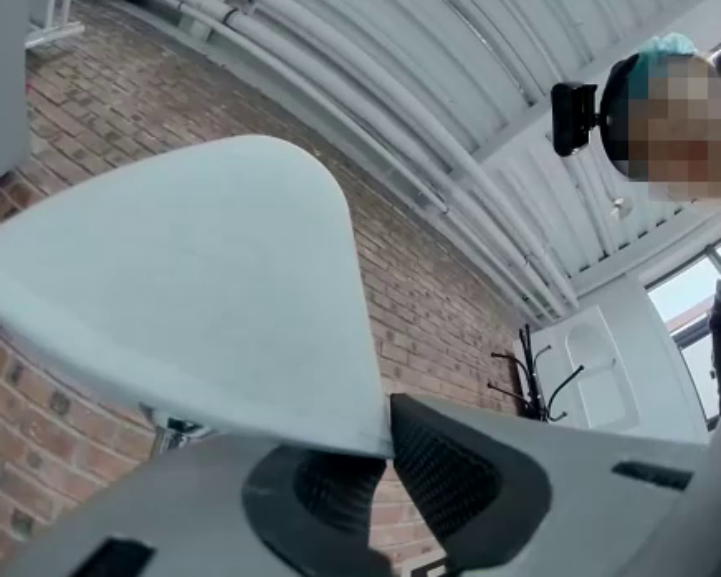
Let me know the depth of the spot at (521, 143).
It's 1162 mm away.

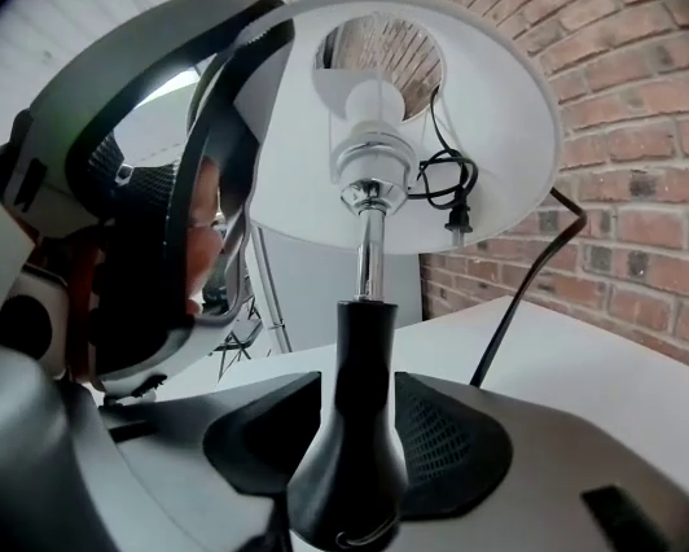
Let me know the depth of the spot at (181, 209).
It's 47 mm away.

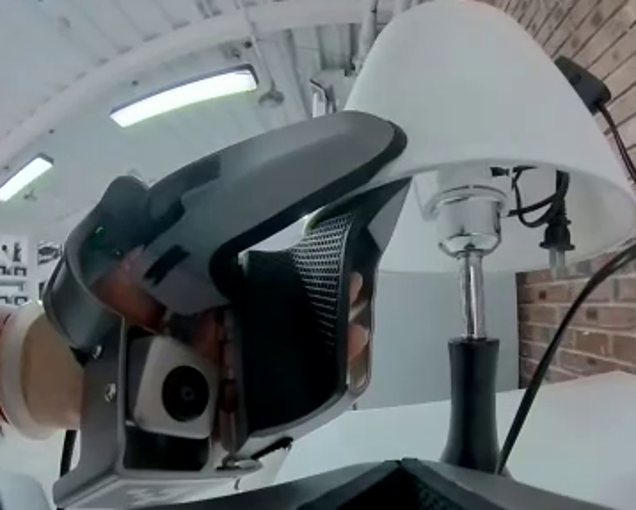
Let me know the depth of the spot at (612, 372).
It's 279 mm away.

